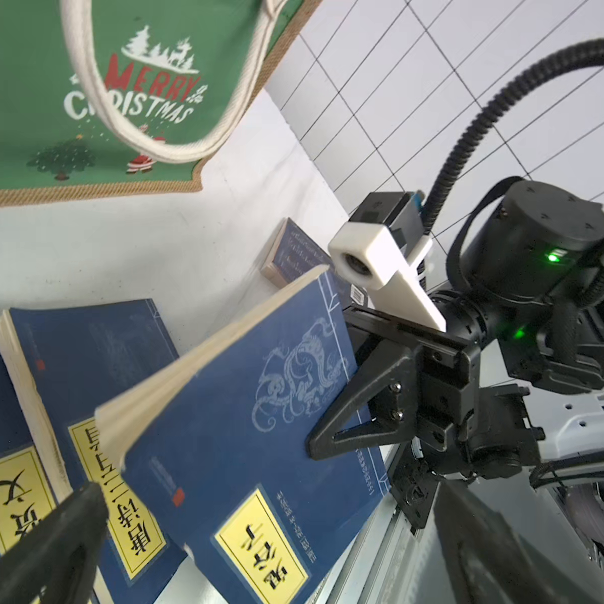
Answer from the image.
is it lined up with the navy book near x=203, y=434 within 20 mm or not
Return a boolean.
false
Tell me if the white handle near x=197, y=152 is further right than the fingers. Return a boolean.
false
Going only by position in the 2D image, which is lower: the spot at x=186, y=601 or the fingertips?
In the 2D image, the spot at x=186, y=601 appears lower than the fingertips.
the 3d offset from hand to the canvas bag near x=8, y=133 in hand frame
The fingertips need to go 179 mm to the left, 81 mm up and 201 mm forward.
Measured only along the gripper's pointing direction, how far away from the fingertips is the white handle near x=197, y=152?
Estimated 222 mm.
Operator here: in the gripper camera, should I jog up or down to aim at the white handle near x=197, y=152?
Up, in the camera frame.
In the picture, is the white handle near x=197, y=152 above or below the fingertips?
In the picture, the white handle near x=197, y=152 is above the fingertips.
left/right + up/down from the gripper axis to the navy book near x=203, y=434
The alignment correction needed for the navy book near x=203, y=434 in the gripper's own frame is 27 mm to the left and 32 mm down.
